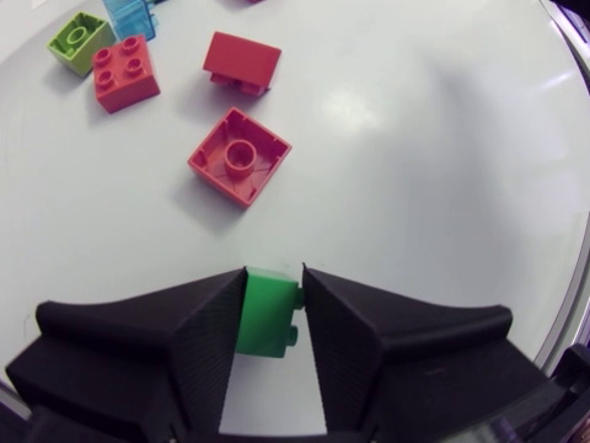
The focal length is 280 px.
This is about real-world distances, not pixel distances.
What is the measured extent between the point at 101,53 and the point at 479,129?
0.254 metres

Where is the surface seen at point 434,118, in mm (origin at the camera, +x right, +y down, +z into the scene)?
(94, -66, 160)

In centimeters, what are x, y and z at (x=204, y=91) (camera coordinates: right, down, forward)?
(-4.7, -6.8, 13.0)

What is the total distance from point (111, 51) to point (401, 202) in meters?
0.177

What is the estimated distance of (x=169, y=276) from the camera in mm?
120

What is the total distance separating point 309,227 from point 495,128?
0.181 metres

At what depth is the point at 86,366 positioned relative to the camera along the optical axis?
3.4cm

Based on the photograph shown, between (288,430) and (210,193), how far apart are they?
13.7 centimetres

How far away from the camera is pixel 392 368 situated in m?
0.040

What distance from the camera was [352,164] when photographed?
0.472 ft

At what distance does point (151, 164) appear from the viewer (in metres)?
0.122

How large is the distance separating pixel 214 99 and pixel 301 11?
0.295 feet

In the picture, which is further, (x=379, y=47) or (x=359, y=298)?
(x=379, y=47)

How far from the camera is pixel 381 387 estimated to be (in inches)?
1.62

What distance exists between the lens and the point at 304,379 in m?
0.130

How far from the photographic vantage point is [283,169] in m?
0.136

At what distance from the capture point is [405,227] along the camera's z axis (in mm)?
148

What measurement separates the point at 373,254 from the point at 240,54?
0.117 metres

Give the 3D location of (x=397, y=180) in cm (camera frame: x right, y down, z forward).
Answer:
(5.8, -2.2, 14.9)

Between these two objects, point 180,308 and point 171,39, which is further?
point 171,39

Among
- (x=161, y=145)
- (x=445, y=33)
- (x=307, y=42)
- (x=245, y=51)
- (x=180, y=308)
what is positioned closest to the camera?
(x=180, y=308)

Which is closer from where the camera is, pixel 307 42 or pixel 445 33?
pixel 307 42

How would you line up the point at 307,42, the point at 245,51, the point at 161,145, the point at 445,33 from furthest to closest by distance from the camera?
1. the point at 445,33
2. the point at 307,42
3. the point at 161,145
4. the point at 245,51
